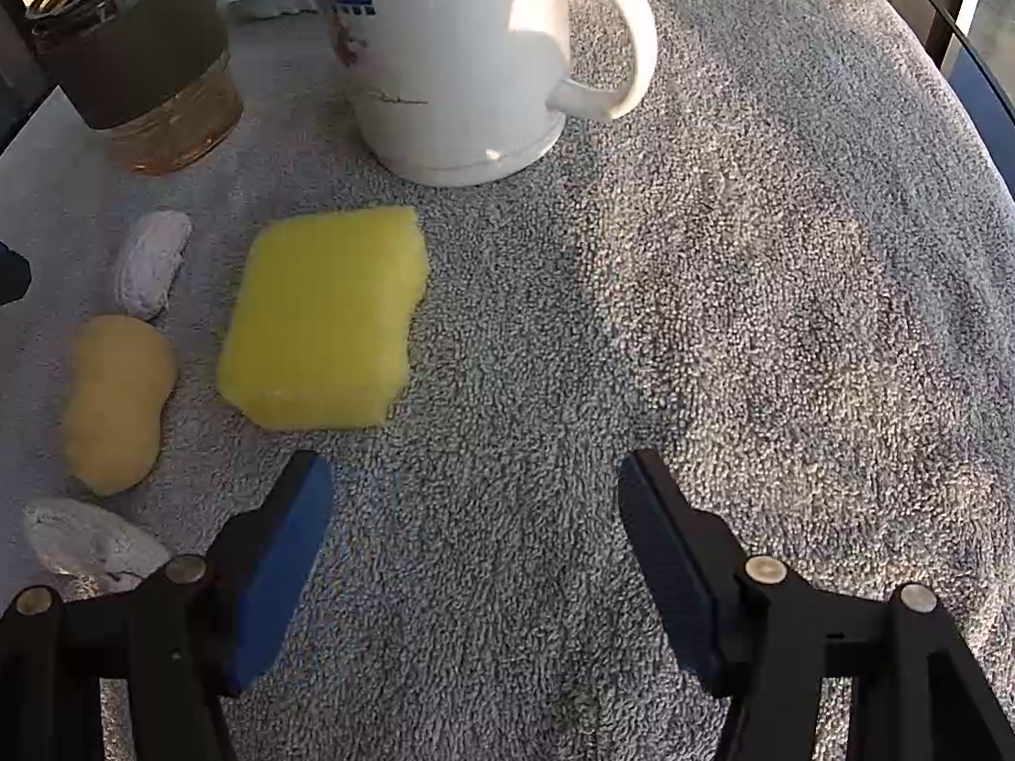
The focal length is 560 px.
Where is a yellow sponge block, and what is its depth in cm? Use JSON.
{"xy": [325, 317], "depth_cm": 15.5}
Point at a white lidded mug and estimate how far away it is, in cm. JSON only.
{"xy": [463, 28], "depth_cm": 15.5}
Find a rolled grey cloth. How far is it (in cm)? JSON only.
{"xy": [153, 262], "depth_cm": 18.8}
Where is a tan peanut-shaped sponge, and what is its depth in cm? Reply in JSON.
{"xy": [116, 404], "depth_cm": 14.7}
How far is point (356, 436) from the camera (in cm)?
16.1
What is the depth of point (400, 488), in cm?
15.1
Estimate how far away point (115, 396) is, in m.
0.147
